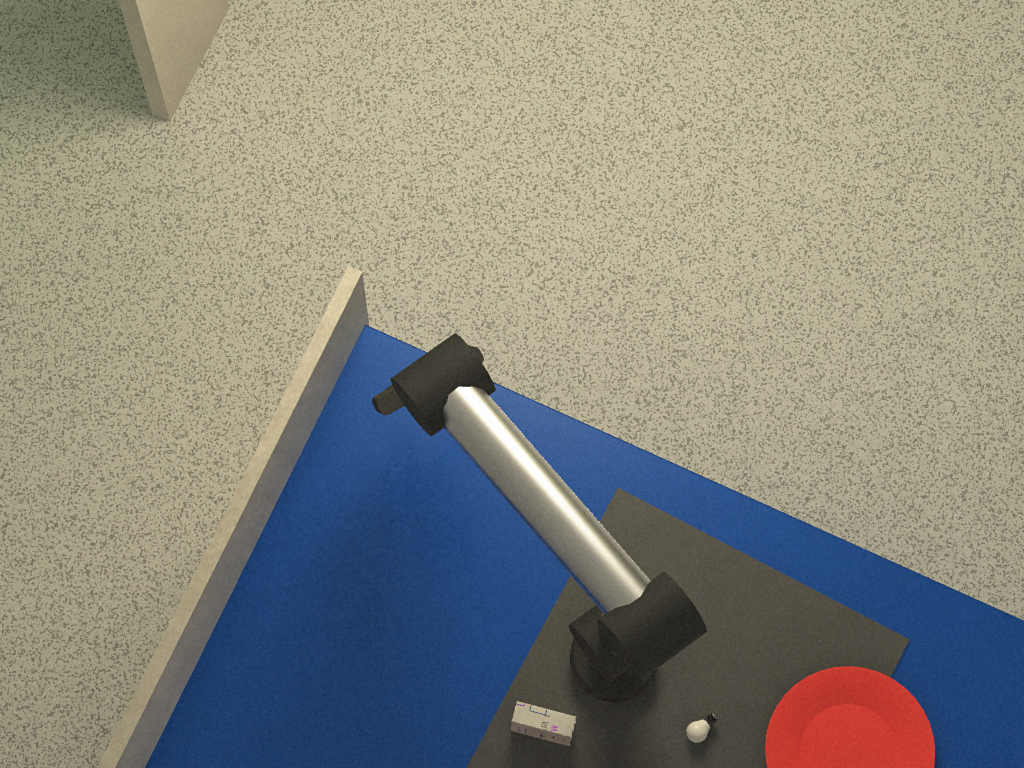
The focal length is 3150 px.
From the viewpoint of this photo, the bulb at 700,728 is 4.09 m away.
From where the picture was taken, the box at 543,723 is about 4.04 m away.
Going straight from the bulb at 700,728 to the box at 543,723 covers 0.21 m.
The point at 900,718 has a depth from the camera of 4.11 m.
The point at 775,722 has a depth from the camera of 4.10 m.
The depth at the point at 525,715 is 4.04 m.
The point at 881,766 and the point at 849,753 are 0.04 m apart.
The 3D distance between the point at 900,718 and the point at 421,717 comes to 0.62 m.
